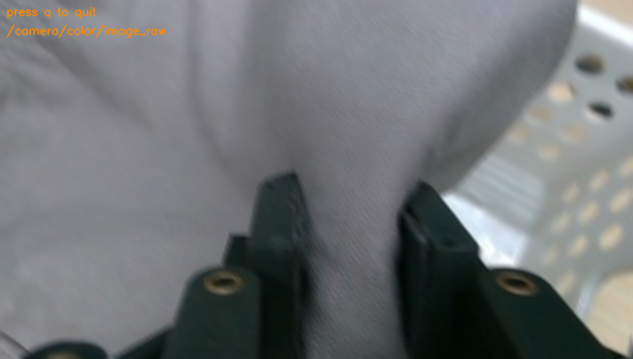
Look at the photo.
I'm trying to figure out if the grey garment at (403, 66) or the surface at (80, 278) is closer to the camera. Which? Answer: The grey garment at (403, 66)
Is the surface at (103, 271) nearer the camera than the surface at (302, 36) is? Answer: No
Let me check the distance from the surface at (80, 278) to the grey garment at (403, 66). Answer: 126 mm
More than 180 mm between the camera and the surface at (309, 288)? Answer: No
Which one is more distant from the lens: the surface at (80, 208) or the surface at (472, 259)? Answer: The surface at (80, 208)
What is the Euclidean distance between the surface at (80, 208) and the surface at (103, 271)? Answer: 29 mm
